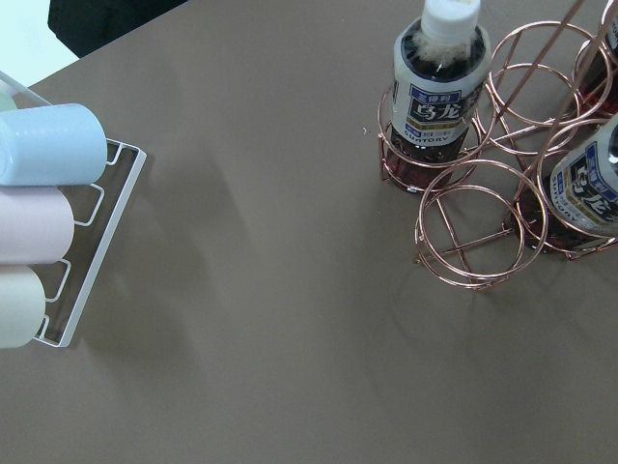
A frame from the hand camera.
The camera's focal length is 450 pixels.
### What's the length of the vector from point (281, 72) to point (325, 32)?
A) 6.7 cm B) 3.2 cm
A

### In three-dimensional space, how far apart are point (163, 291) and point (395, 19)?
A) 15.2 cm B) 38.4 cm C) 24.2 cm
B

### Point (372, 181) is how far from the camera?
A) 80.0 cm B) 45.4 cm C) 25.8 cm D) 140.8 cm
B

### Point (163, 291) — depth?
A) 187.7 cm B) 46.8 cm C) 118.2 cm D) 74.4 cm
B

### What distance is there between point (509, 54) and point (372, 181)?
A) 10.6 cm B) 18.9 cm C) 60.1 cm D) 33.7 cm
B

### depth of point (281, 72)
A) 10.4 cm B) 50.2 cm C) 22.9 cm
B

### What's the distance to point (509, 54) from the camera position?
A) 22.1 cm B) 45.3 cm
B

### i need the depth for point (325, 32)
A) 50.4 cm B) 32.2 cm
A

